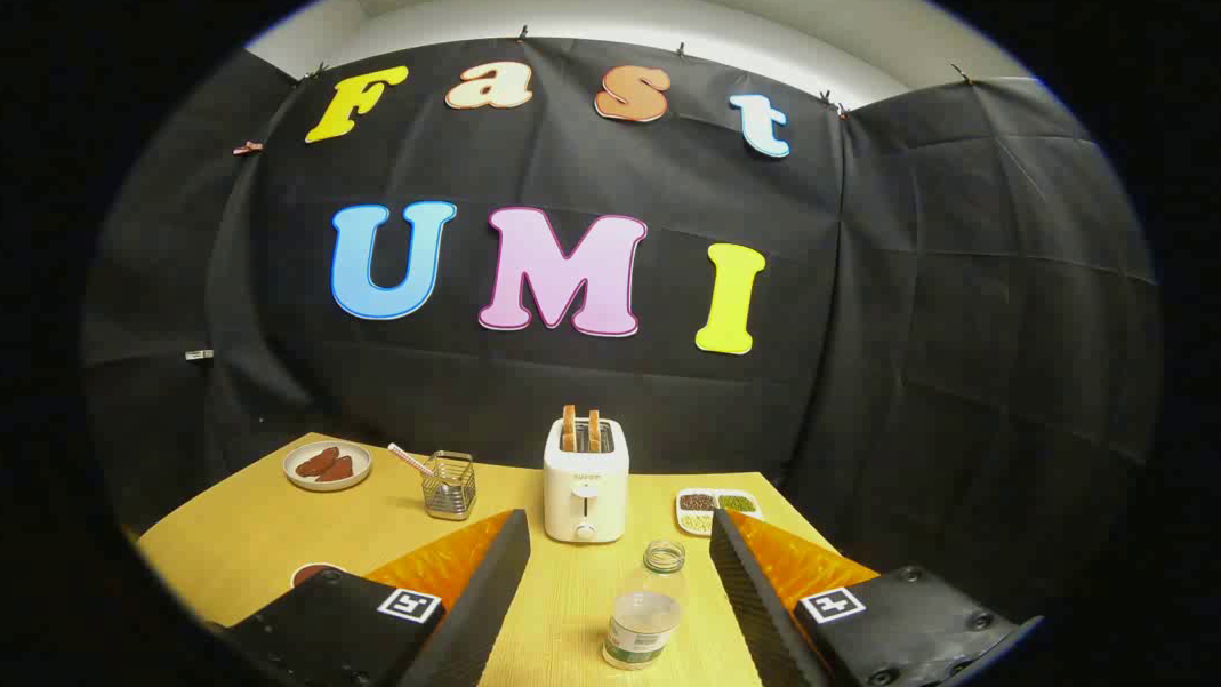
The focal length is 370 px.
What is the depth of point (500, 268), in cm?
73.8
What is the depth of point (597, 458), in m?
0.50
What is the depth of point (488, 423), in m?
0.78
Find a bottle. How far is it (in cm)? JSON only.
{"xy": [653, 591], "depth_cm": 23.1}
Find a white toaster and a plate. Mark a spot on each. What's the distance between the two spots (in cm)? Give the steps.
White toaster: at (583, 477), depth ~ 46.8 cm
Plate: at (313, 448), depth ~ 57.4 cm
Offset across the image ~ 60.8 cm
Depth offset = 57.4 - 46.8 = 10.6 cm
Total distance = sqrt(offset across the image**2 + depth offset**2) = sqrt(60.8**2 + 10.6**2) = 61.7 cm
